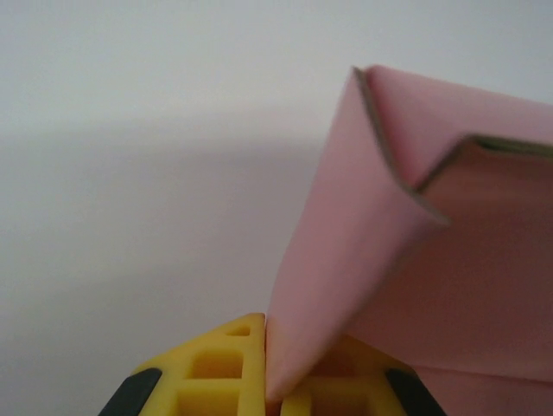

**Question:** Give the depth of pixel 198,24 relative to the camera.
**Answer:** 9.4 inches

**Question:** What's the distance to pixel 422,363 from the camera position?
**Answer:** 5.2 inches

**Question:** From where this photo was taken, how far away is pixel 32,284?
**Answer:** 5.4 inches

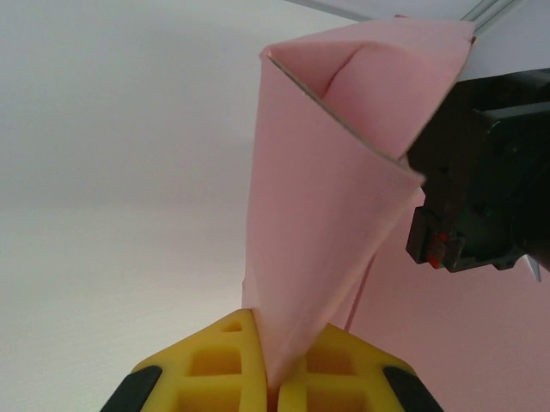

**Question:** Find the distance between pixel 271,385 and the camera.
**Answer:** 2.4 inches

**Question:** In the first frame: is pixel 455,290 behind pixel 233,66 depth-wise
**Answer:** No

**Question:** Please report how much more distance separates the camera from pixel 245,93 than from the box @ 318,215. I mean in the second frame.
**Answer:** 13.1 inches

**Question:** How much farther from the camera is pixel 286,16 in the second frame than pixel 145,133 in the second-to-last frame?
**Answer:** 11.1 inches

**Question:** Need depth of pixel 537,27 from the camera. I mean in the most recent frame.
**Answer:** 22.3 inches

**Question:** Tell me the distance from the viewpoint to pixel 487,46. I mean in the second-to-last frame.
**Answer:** 11.5 inches

